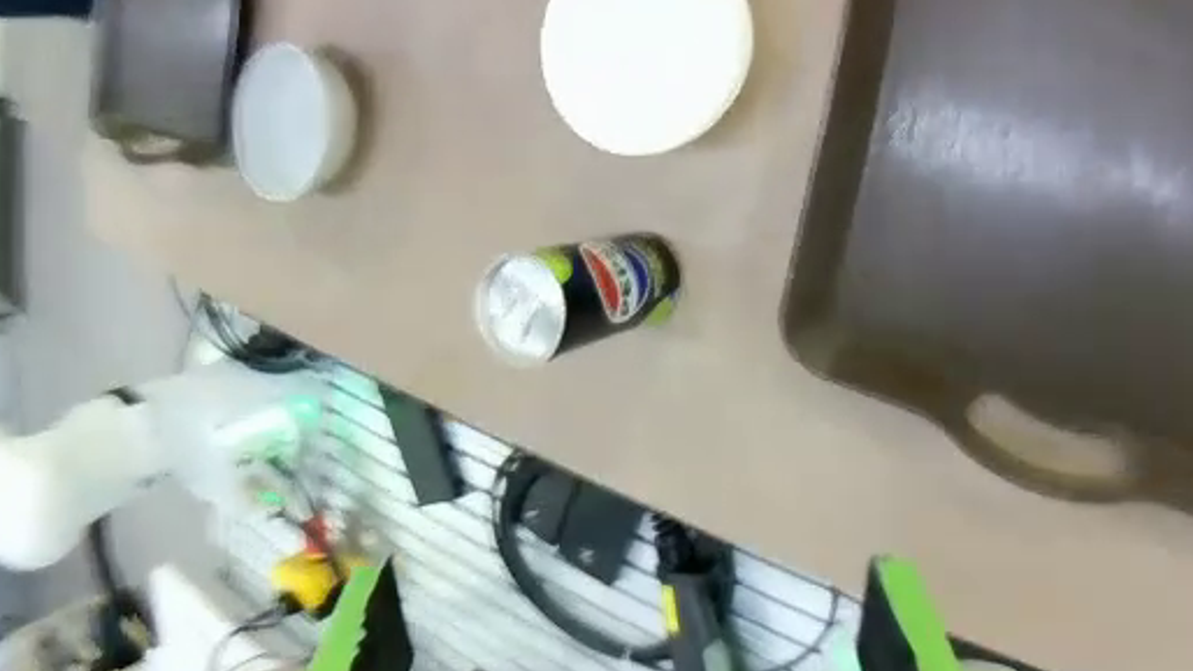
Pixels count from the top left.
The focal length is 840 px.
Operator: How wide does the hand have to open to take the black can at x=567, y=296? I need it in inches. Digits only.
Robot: 1.8
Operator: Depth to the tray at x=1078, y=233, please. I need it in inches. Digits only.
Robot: 13.7
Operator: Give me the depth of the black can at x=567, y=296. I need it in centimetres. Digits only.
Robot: 37.5
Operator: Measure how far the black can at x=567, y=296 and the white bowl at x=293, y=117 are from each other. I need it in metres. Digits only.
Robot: 0.307
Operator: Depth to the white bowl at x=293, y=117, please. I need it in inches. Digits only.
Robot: 21.7
